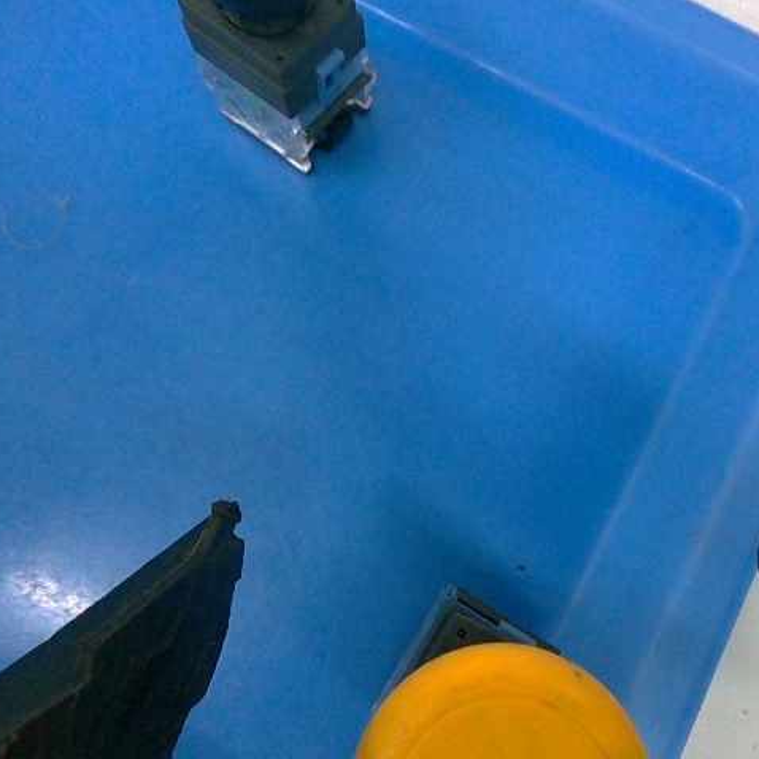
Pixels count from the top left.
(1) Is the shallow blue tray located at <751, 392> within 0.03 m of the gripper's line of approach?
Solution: No
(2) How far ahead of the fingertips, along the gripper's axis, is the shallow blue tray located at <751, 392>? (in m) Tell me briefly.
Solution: Around 0.052 m to go.
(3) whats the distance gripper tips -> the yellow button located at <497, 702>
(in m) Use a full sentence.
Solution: The fingertips are 0.029 m from the yellow button located at <497, 702>.
